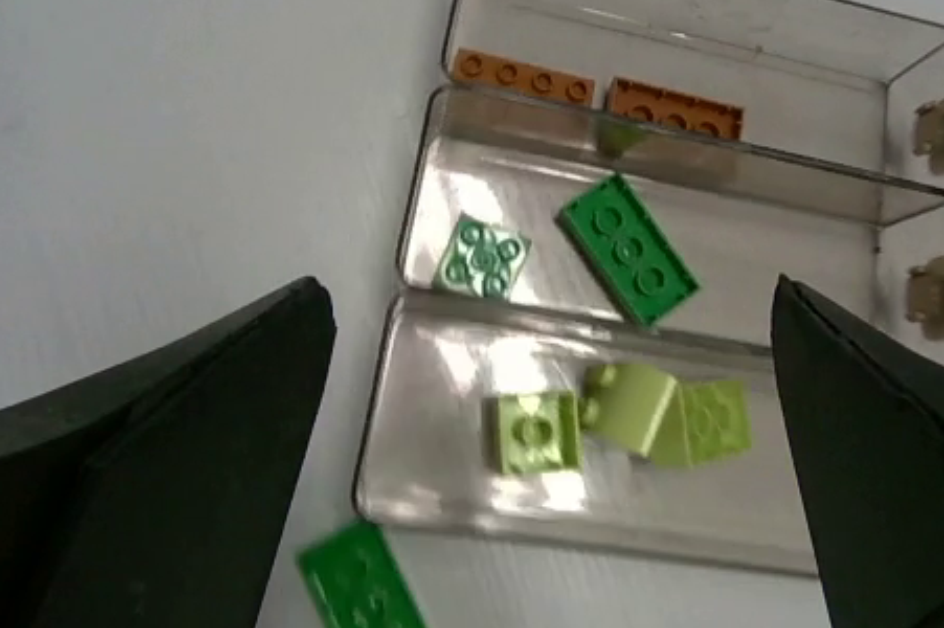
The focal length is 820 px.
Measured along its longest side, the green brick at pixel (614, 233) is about 6.3 centimetres.
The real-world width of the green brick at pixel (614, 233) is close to 3.5 centimetres.
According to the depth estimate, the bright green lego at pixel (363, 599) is 31.0 centimetres from the camera.
